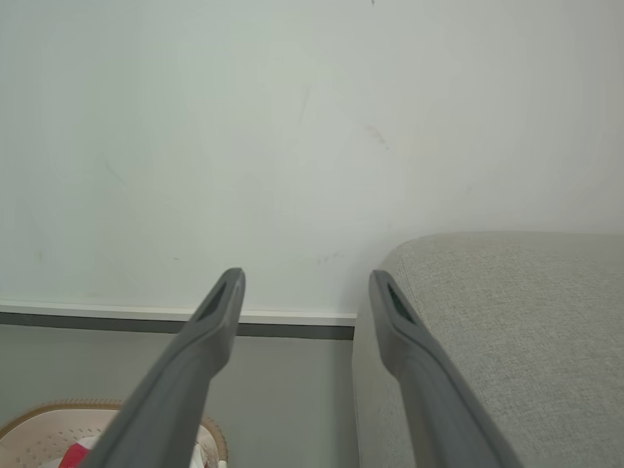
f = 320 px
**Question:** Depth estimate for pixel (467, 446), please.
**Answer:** Depth: 52 millimeters.

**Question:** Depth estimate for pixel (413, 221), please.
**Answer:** Depth: 554 millimeters.

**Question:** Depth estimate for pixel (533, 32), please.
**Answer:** Depth: 416 millimeters.

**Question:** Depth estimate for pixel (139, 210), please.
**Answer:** Depth: 561 millimeters.

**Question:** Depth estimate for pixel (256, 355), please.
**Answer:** Depth: 649 millimeters.

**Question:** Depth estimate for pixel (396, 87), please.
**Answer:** Depth: 457 millimeters.

